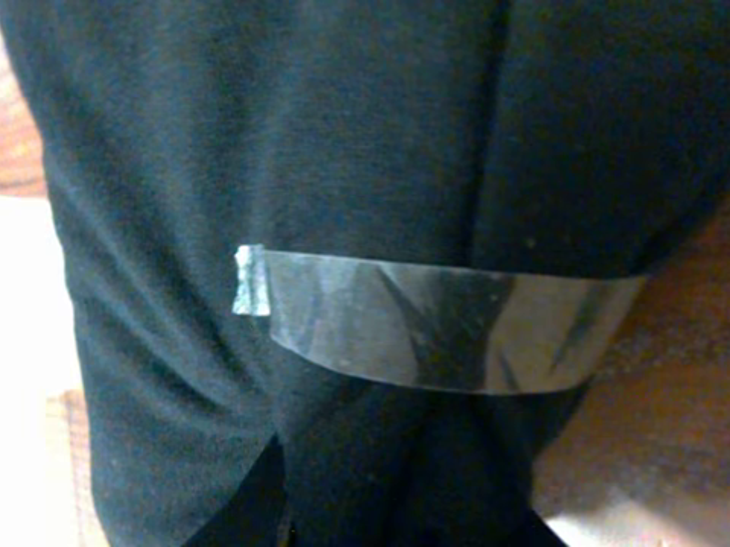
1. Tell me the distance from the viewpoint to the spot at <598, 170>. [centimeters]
It's 7.5 centimeters away.
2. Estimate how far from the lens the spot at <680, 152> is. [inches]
Looks like 2.9 inches.
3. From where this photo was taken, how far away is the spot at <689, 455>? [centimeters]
The depth is 8.3 centimeters.
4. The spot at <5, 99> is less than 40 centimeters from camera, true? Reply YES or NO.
YES
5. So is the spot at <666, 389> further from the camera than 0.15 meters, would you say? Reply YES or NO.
NO
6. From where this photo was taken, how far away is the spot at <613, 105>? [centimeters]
About 7.3 centimeters from the camera.
